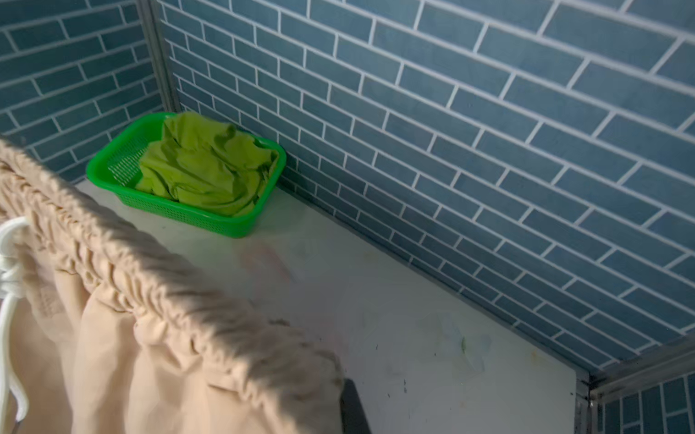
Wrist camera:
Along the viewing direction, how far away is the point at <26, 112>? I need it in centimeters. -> 59.2 centimeters.
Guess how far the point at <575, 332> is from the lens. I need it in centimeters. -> 63.4 centimeters.
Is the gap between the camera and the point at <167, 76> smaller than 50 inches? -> Yep.
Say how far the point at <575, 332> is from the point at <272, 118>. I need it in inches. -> 29.8 inches.
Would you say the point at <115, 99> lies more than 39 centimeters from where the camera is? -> Yep.
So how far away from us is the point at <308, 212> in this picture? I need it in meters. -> 0.780 meters.
